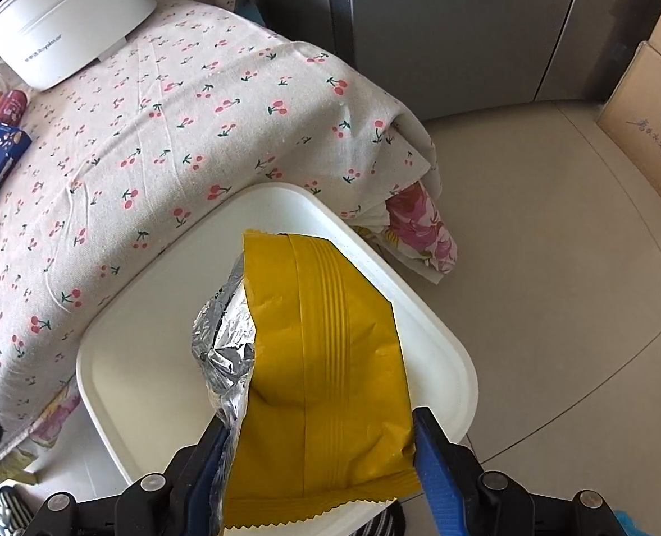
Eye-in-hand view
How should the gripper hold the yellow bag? Grip it gently and keep any opening facing up, so it doesn't tear or spill.
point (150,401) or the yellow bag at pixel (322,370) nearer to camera The yellow bag at pixel (322,370).
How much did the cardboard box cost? I can't tell the box's price from a photo.
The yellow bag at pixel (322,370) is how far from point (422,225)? Roughly 280 millimetres.
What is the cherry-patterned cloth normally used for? Covering a table
